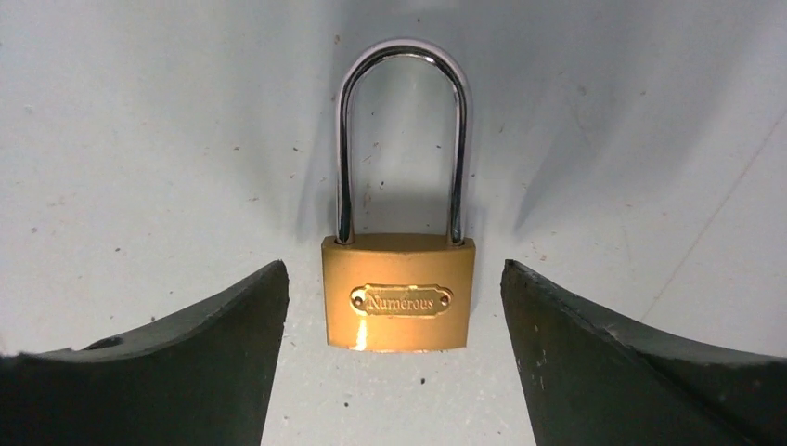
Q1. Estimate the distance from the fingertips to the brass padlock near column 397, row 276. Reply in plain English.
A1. The distance separating the brass padlock from the fingertips is 0.004 m.

